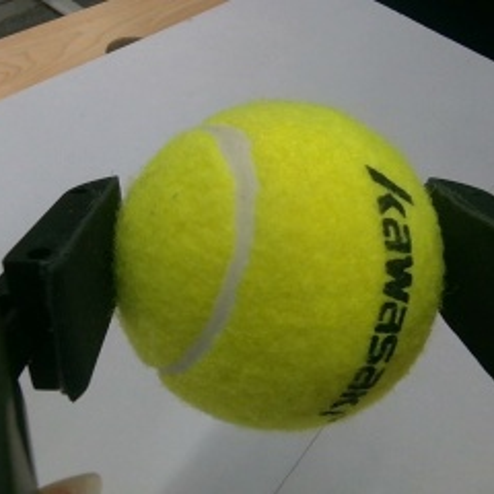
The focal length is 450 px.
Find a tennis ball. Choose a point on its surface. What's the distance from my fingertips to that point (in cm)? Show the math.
Where the fingertips would meet: pixel (262, 227), depth ≈ 10.8 cm
Tennis ball: pixel (280, 245), depth ≈ 7.6 cm
Forward = object depth - fingertip depth = 7.6 - 10.8 = -3.2 cm
Right of the fingertips ≈ 0.2 cm
Down from the fingertips ≈ 0.4 cm
Distance = √(forward² + right² + down²) = √((-3.2)² + 0.2² + 0.4²) = 3.2 cm
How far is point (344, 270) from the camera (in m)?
0.077
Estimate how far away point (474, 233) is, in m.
0.091
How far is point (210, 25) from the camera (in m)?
0.412
